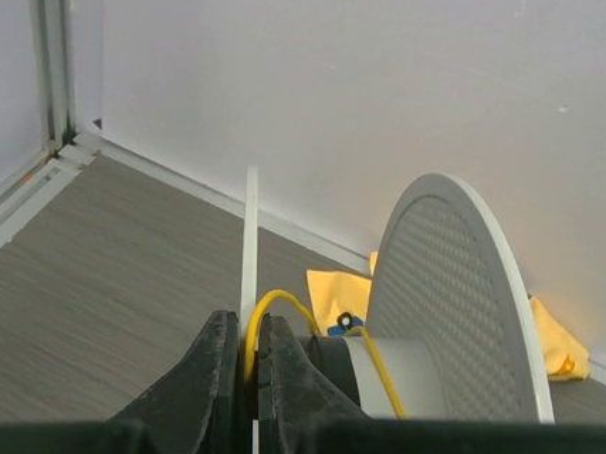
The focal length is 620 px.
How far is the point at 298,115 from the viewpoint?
613 millimetres

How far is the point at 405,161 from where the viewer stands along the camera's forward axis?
23.73 inches

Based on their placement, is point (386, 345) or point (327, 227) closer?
point (386, 345)

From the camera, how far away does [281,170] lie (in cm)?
66.5

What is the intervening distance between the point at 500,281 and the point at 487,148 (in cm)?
43.3

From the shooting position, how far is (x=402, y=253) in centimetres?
23.3

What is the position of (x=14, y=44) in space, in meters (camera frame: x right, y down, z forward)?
(-0.291, -0.184, 0.605)

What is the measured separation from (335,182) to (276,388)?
0.56 meters

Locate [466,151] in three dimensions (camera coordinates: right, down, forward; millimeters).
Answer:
(147, -68, 575)

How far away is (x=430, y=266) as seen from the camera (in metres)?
0.21

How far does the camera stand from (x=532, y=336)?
0.14 metres

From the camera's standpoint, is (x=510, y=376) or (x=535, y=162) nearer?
(x=510, y=376)

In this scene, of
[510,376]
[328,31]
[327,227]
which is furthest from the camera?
[327,227]

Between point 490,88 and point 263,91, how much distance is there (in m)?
0.21

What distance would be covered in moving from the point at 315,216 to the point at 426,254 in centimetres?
47.9

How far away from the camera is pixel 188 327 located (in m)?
0.56

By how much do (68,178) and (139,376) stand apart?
0.26 metres

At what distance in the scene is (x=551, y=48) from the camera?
1.625ft

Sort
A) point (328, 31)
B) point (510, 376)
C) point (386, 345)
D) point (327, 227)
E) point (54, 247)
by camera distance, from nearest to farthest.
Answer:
point (510, 376) → point (386, 345) → point (328, 31) → point (54, 247) → point (327, 227)

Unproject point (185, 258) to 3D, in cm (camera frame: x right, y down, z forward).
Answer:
(-12.1, 3.3, 61.8)

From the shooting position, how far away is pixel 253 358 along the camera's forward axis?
0.11m

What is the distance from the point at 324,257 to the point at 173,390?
0.57 m

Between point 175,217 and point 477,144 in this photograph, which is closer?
point 477,144
